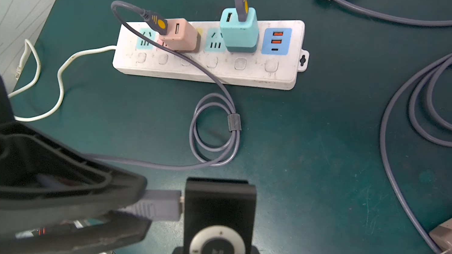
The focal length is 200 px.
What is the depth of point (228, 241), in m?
0.079
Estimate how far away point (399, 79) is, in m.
0.243
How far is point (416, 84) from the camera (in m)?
0.238
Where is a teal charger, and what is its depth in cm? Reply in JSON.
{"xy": [239, 34], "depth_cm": 24.8}
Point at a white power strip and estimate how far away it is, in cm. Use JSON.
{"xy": [268, 68], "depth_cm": 26.8}
